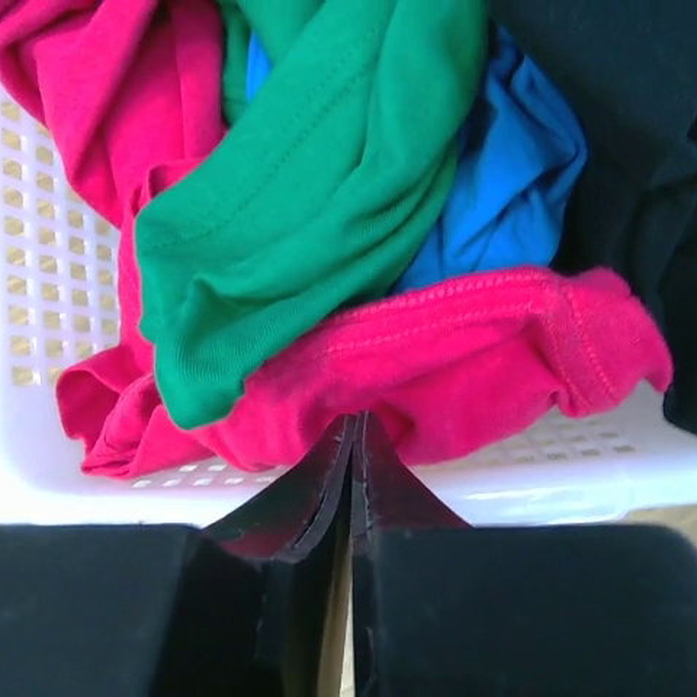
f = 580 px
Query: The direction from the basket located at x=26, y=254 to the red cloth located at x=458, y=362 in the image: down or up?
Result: down
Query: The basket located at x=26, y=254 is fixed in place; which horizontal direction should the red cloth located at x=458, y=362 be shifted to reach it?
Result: left
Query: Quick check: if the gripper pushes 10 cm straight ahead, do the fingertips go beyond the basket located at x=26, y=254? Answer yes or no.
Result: yes
